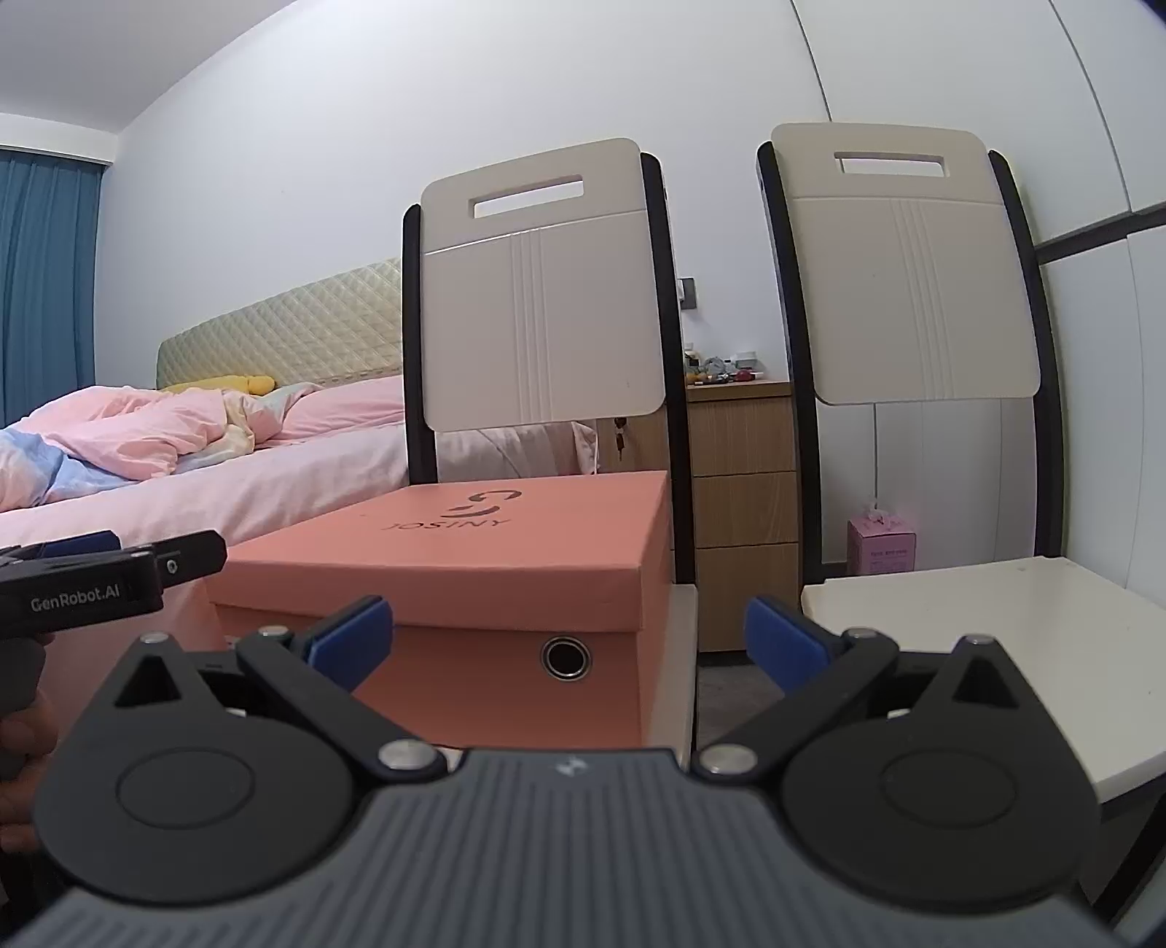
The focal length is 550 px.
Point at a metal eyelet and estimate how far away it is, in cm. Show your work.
Pixel: (565, 658)
Edges: (541, 658), (592, 658)
Size in the image = 592 − 541 = 51 px
Actual size ≈ 2.6 cm
Depth = focal length × actual size / size in the image = 550 × 2.6 / 51 = 28.0 cm
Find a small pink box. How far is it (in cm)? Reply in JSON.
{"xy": [880, 544], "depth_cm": 104.8}
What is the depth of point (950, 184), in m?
0.451
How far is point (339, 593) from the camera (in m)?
0.273
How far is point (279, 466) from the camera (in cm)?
52.0
